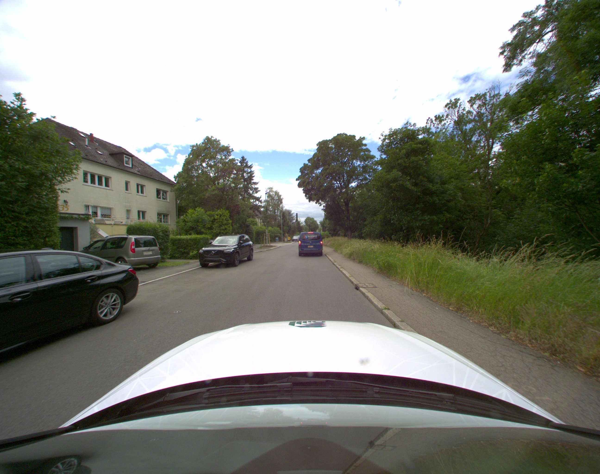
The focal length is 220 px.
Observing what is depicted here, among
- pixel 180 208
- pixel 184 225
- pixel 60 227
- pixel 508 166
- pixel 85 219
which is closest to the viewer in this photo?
pixel 60 227

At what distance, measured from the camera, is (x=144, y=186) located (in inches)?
1005

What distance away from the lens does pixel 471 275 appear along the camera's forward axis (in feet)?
15.9

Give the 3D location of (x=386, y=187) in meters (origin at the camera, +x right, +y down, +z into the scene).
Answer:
(6.03, -3.47, 16.37)

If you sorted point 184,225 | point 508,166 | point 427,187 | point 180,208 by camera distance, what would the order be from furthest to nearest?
point 180,208 > point 184,225 > point 427,187 > point 508,166

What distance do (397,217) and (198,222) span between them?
19609mm

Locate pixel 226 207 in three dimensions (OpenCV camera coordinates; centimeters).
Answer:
(-904, -326, 2622)

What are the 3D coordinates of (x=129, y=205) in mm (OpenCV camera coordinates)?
(-18327, -3089, 23617)

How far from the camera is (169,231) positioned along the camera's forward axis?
47.0 ft

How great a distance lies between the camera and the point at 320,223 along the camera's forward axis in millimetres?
78516

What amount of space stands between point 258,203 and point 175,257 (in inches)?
1973

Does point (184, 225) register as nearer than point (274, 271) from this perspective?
No

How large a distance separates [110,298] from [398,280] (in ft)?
23.6

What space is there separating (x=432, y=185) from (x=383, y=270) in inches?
433

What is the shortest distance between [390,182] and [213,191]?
18.4 m

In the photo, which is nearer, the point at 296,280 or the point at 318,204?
the point at 296,280

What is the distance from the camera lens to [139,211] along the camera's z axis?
24903 mm

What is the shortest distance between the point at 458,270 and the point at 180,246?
16228 mm

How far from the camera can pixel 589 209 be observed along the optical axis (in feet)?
37.4

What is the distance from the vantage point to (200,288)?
7.00m

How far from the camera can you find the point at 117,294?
14.5ft

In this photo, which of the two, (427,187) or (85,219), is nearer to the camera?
(85,219)

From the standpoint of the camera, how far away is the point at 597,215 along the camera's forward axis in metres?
8.10
